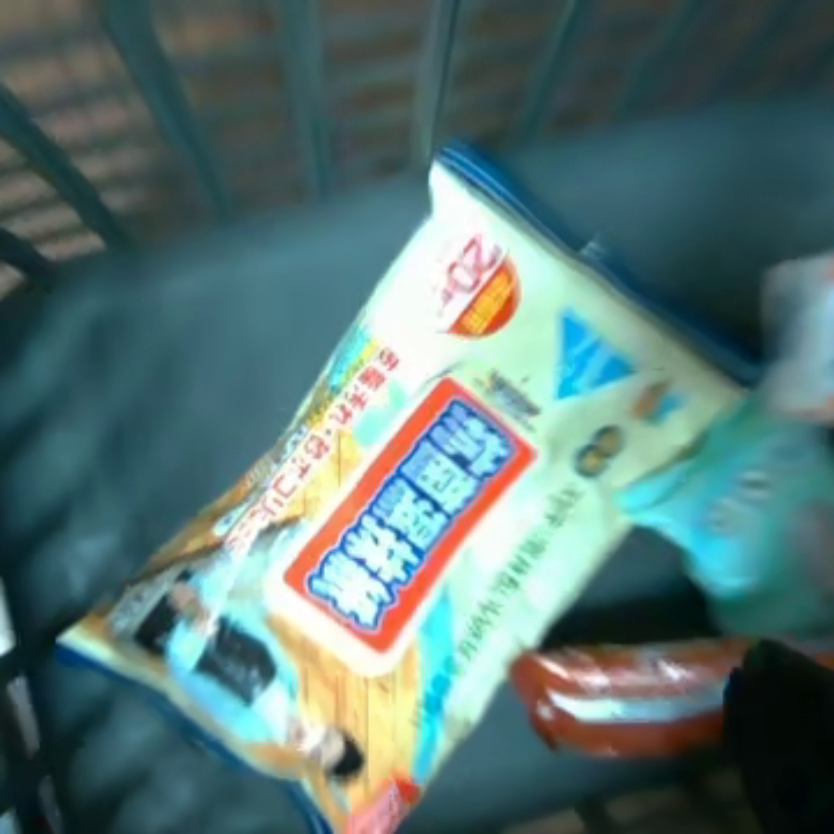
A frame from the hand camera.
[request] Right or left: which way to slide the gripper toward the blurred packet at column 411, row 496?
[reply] That's right.
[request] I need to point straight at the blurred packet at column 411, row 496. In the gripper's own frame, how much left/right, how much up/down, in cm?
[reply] Move 1.8 cm right and 5.7 cm down.
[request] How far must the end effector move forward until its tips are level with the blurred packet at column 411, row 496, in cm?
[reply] Around 13.6 cm forward.
